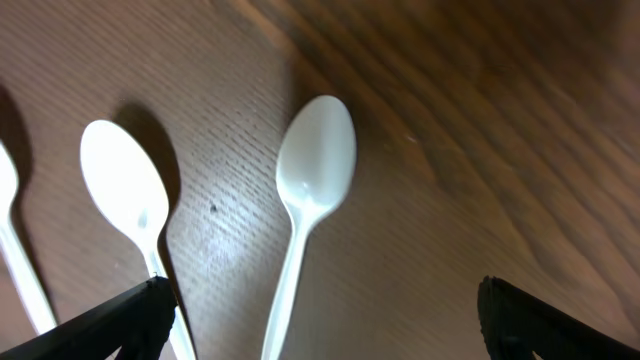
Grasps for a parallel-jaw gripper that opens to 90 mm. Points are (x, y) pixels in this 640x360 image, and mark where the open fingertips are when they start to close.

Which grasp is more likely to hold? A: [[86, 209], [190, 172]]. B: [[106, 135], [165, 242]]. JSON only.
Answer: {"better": "A", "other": "too_narrow"}

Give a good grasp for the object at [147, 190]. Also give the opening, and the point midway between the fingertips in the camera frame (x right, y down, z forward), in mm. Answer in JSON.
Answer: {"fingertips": [[80, 196], [188, 178]], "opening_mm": 59, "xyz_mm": [-97, 4, 166]}

